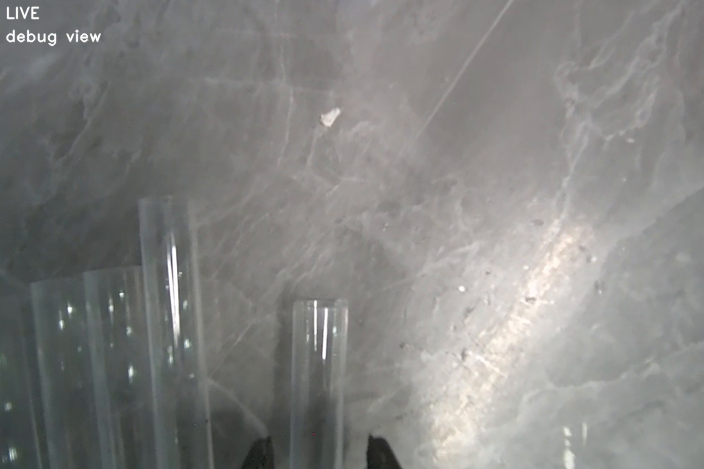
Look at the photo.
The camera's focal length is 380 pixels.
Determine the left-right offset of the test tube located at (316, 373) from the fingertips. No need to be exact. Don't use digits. four millimetres left
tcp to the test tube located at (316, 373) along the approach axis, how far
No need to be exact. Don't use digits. twenty-one millimetres
